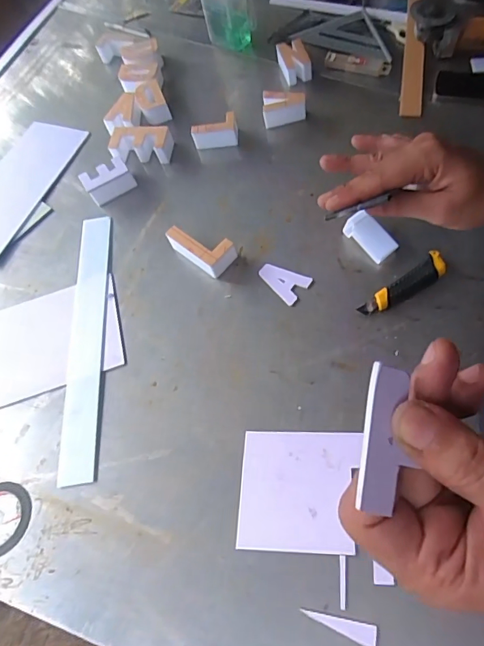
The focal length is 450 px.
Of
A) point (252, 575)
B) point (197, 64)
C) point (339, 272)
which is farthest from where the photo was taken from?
point (197, 64)

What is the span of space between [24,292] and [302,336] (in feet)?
1.61

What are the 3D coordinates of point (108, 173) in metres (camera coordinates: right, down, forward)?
(-0.244, -0.281, 0.843)

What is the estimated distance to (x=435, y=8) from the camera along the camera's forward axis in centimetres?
80.3

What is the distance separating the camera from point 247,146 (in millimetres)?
889

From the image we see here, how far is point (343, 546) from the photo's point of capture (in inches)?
22.15

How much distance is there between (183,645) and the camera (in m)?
0.56

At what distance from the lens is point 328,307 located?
2.257 ft

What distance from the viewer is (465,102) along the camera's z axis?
2.607 feet

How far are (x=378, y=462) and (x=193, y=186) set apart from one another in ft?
2.53

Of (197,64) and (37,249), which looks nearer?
(37,249)

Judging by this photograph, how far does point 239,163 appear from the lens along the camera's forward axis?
34.61 inches

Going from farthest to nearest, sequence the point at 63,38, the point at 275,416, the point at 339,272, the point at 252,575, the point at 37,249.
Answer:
1. the point at 63,38
2. the point at 37,249
3. the point at 339,272
4. the point at 275,416
5. the point at 252,575

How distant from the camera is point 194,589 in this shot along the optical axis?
1.925 ft

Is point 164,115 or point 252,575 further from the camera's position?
point 164,115

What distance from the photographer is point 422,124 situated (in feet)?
2.70

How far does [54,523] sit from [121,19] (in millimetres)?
1140

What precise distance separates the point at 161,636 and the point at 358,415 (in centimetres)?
34.8

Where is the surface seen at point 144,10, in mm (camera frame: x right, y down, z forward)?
(-251, -807, 1122)

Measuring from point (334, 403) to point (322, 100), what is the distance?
613 millimetres

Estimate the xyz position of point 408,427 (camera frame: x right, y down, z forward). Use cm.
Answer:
(6.2, 3.8, 16.6)

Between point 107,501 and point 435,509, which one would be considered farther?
point 107,501

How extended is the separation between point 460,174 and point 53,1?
1330 mm
